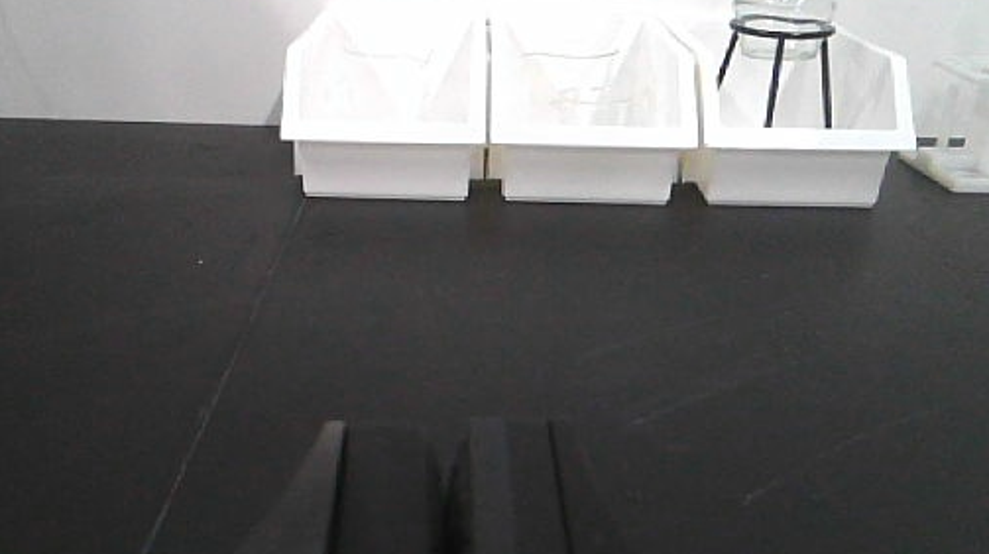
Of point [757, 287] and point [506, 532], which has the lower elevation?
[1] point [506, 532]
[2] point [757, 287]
2
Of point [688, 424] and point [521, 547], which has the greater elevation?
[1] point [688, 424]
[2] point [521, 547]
2
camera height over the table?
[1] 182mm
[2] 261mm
2
